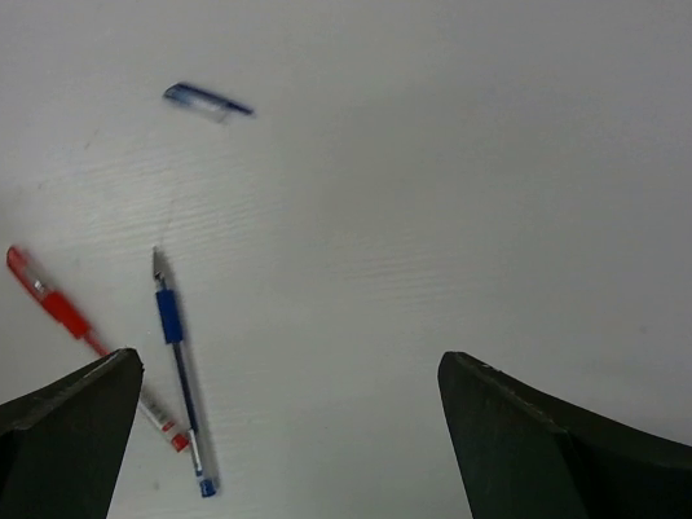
Right or left — which way should the gripper go to back away from the blue pen located at [166, 298]? Answer: right
Given the fingertips' 3 inches straight-line range, does the red pen located at [22, 265] lie in range? Answer: No
Say the robot moves its gripper 2.7 inches forward in the direction it's pointing. Would the fingertips end up past where they'd be level with the blue pen located at [166, 298]? Answer: No
